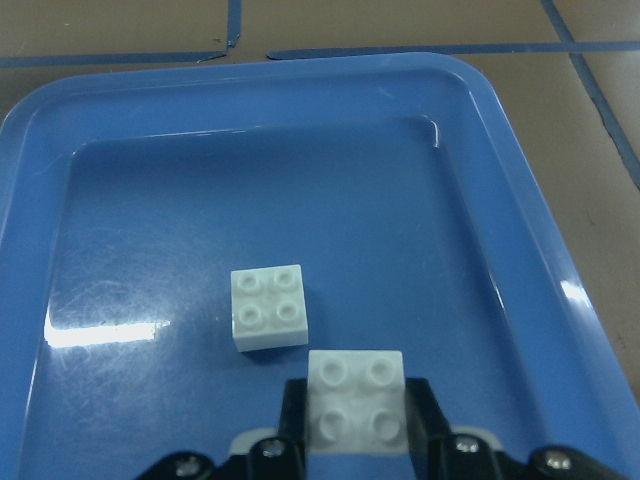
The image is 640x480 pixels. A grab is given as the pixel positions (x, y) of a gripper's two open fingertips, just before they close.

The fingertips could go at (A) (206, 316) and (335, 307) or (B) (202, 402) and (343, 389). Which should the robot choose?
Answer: A

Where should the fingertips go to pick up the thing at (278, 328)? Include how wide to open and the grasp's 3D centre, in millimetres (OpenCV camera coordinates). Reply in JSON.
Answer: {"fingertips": [[212, 317], [329, 307]], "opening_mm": 55, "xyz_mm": [-24, 34, 218]}

